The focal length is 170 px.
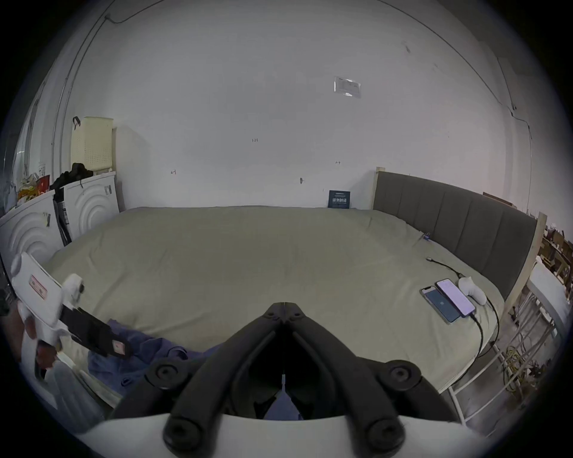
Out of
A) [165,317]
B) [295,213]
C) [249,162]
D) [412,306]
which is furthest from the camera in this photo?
[249,162]

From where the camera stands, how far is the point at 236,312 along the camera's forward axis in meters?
0.317

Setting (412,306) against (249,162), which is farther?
(249,162)

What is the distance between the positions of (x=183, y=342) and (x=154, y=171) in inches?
53.91

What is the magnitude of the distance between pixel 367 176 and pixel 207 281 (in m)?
1.307

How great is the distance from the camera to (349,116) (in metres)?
1.037

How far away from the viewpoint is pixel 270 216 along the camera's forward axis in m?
0.922

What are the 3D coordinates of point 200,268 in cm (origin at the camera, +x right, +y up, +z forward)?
(-24.8, -11.3, 44.2)

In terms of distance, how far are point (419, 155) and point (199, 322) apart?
74.28 inches

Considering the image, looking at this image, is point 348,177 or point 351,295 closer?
point 351,295

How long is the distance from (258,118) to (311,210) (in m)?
0.745

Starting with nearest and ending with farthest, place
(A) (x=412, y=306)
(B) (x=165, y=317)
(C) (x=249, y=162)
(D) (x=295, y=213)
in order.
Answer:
(B) (x=165, y=317)
(A) (x=412, y=306)
(D) (x=295, y=213)
(C) (x=249, y=162)

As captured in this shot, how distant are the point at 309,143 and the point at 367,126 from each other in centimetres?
50.8

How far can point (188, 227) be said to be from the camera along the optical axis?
72.5cm

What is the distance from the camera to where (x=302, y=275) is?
0.449 meters

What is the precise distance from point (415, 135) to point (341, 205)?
102.6 centimetres

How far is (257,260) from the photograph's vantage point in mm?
504

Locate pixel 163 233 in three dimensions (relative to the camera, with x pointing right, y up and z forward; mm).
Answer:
(-557, -19, 639)

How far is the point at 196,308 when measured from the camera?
309 mm

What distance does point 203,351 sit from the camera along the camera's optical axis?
21.9cm

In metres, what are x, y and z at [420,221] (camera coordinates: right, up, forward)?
(0.701, 0.044, 0.711)

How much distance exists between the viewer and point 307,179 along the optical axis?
47.15 inches

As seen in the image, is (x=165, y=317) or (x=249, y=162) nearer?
(x=165, y=317)
